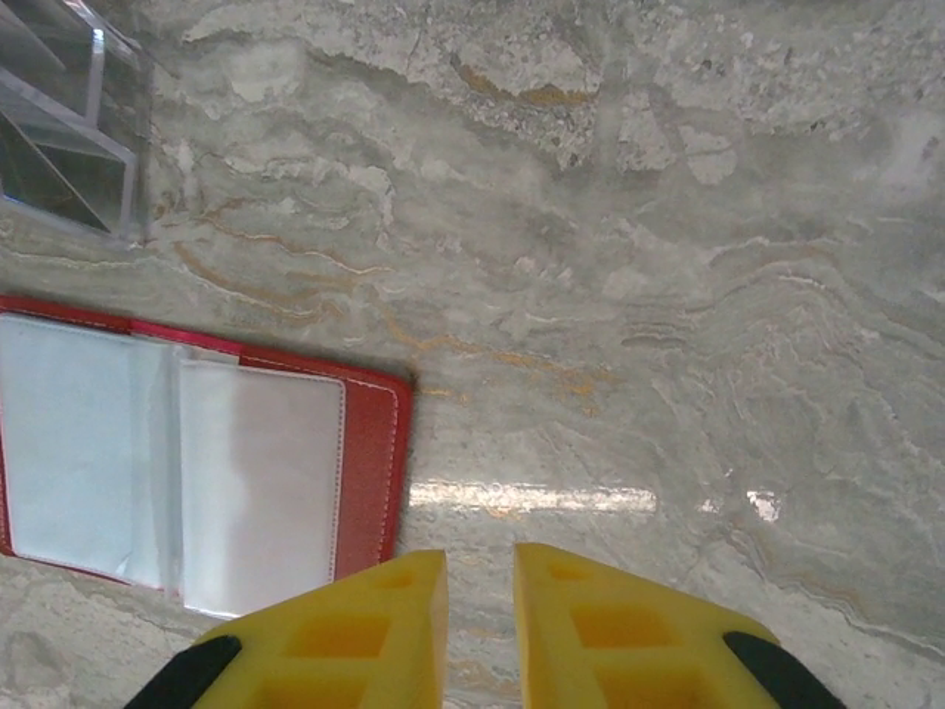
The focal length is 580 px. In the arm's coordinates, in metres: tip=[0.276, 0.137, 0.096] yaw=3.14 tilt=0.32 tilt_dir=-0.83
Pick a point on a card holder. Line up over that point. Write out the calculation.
Card holder: at (174, 468)
Where the gripper would land: (538, 416)
Offset right in the picture ≈ -0.123 m
Offset up in the picture ≈ -0.021 m
Picture right, in the arm's axes = (cos(yaw), sin(yaw)) = (cos(3.14), sin(3.14)) = (-1.000, 0.002)
Picture up, in the arm's axes = (-sin(yaw), cos(yaw)) = (-0.002, -1.000)
Move = offset right · picture right + offset up · picture up = -0.123 · (-1.000, 0.002) + (-0.021) · (-0.002, -1.000) = (0.123, 0.021) m
New position = tip + move = (0.276, 0.137) + (0.123, 0.021) = (0.399, 0.158) m
Length of the move = √(0.123² + 0.021²) = 0.125 m
Lined up already (within 0.02 m)? 0.125 ≥ 0.02, so no
